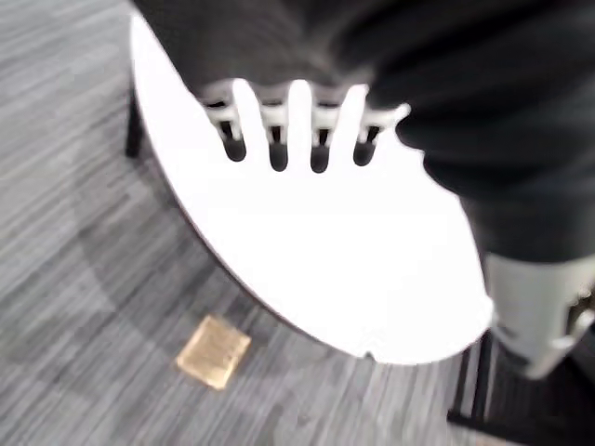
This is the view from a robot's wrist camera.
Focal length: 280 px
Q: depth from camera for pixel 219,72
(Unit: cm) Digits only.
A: 10.7
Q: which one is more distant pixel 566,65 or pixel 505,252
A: pixel 505,252
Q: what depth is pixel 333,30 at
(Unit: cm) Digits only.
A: 7.6
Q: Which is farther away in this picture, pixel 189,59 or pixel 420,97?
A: pixel 189,59
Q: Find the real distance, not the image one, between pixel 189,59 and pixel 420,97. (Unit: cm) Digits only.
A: 8.3
